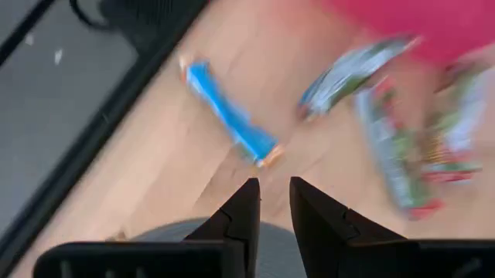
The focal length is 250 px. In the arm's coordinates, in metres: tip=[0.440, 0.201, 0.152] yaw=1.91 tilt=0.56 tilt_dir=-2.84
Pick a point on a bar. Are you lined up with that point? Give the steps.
Bar: pixel (233, 116)
Going straight down, the gripper lands at: (256, 191)
Offset right in the image ≈ -0.026 m
Offset up in the image ≈ 0.083 m
Image right, in the arm's axes = (cos(yaw), sin(yaw)) = (cos(1.91), sin(1.91)) = (-0.333, 0.943)
Image up, in the arm's axes = (-sin(yaw), cos(yaw)) = (-0.943, -0.333)
Move = offset right * image right + offset up * image up = -0.026 * (-0.333, 0.943) + 0.083 * (-0.943, -0.333) = (-0.070, -0.052) m
Target = tip + move = (0.440, 0.201) + (-0.070, -0.052) = (0.370, 0.149) m
Length of the move = sqrt((-0.070)^2 + (-0.052)^2) = 0.087 m
Lined up (within 0.02 m)? 0.087 >= 0.02, so no
